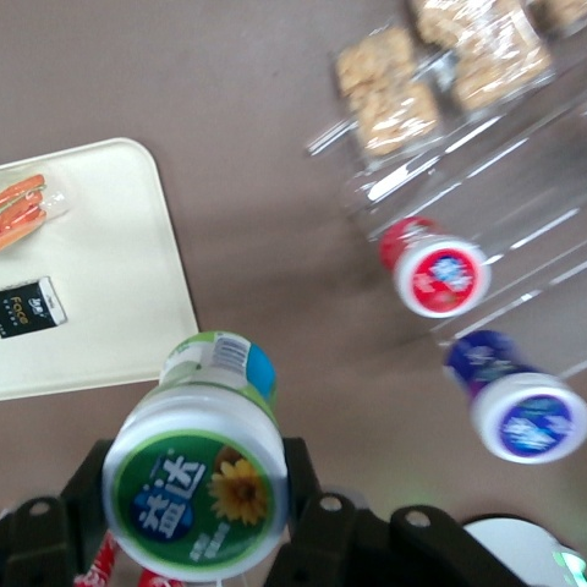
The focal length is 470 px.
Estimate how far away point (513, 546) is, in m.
0.55
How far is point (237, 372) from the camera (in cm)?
17.4
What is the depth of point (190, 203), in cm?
48.1
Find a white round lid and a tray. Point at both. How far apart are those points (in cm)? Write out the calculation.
White round lid: pixel (530, 418), depth ≈ 27.1 cm
Tray: pixel (109, 256), depth ≈ 50.6 cm
Offset in the image plane ≈ 32.5 cm
Depth offset = 50.6 - 27.1 = 23.5 cm
Distance = √(offset in the image plane² + depth offset²) = √(32.5² + 23.5²) = 40.1 cm
